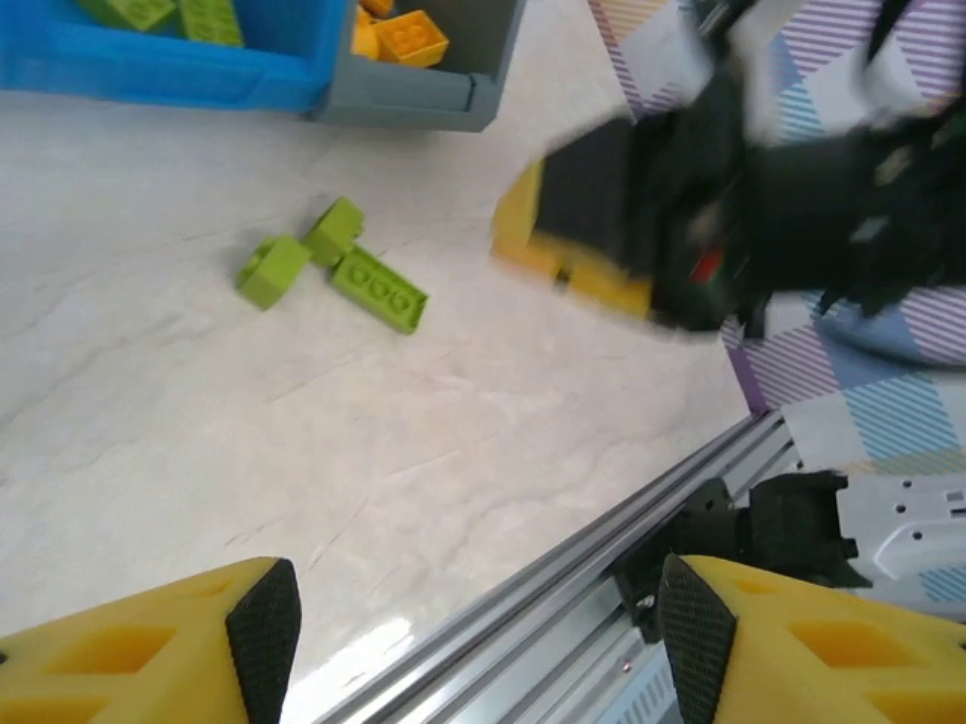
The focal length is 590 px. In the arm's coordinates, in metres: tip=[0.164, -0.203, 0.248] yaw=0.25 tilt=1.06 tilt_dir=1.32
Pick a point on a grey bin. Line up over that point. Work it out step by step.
Grey bin: pixel (450, 97)
Going straight down, the gripper lands at: (130, 611)
Error right in the picture ≈ 0.122 m
Error up in the picture ≈ 0.335 m
Picture right, in the arm's axes = (cos(yaw), sin(yaw)) = (cos(0.25), sin(0.25)) = (0.969, 0.247)
Picture up, in the arm's axes = (-sin(yaw), cos(yaw)) = (-0.247, 0.969)
Move = error right × picture right + error up × picture up = 0.122 × (0.969, 0.247) + 0.335 × (-0.247, 0.969) = (0.035, 0.355) m
Goal = tip + move = (0.164, -0.203) + (0.035, 0.355) = (0.199, 0.152) m
Length of the move = √(0.035² + 0.355²) = 0.357 m
Already lined up (within 0.02 m)? 0.357 ≥ 0.02, so no
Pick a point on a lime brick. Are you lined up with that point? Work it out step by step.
Lime brick: pixel (359, 278)
Going straight down, the gripper lands at: (130, 611)
Error right in the picture ≈ 0.091 m
Error up in the picture ≈ 0.199 m
Picture right, in the arm's axes = (cos(yaw), sin(yaw)) = (cos(0.25), sin(0.25)) = (0.969, 0.247)
Picture up, in the arm's axes = (-sin(yaw), cos(yaw)) = (-0.247, 0.969)
Move = error right × picture right + error up × picture up = 0.091 × (0.969, 0.247) + 0.199 × (-0.247, 0.969) = (0.039, 0.215) m
Goal = tip + move = (0.164, -0.203) + (0.039, 0.215) = (0.203, 0.012) m
Length of the move = √(0.039² + 0.215²) = 0.219 m
Lined up (within 0.02 m)? 0.219 ≥ 0.02, so no
